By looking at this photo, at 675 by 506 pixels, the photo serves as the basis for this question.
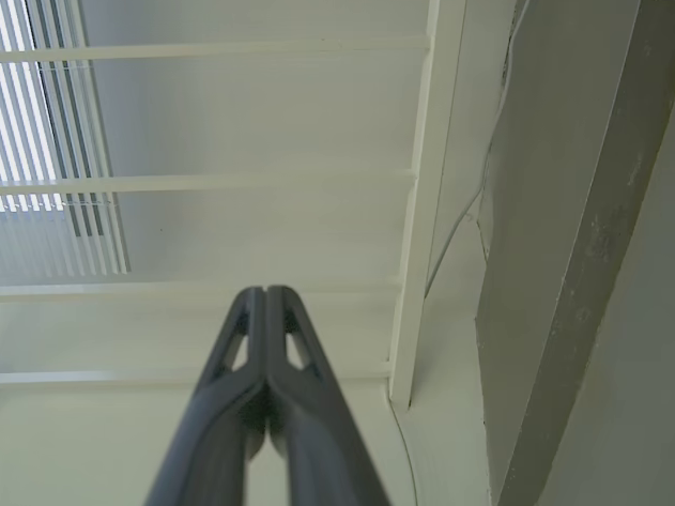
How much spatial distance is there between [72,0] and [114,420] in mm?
732

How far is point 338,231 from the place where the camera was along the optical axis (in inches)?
42.01

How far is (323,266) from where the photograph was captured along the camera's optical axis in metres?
1.058

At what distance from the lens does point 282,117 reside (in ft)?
3.104

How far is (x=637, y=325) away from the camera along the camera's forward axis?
73.5 centimetres

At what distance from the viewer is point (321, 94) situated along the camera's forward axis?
3.056 feet

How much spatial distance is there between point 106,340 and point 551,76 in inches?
34.45

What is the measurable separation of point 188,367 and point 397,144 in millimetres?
572

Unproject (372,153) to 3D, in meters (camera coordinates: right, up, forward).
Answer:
(0.062, 0.184, 1.008)

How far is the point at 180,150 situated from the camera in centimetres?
93.9

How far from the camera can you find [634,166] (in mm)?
693

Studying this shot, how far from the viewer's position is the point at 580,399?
861 millimetres

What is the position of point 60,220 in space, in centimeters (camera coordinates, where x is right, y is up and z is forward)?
(-50.9, 5.9, 90.0)

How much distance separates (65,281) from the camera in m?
0.953

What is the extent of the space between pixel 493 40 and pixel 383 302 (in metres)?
0.499

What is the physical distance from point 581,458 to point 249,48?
0.782 m

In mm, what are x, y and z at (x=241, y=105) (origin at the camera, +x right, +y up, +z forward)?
(-171, 261, 918)

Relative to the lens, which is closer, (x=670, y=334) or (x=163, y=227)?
(x=670, y=334)

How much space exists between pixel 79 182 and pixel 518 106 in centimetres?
69.8
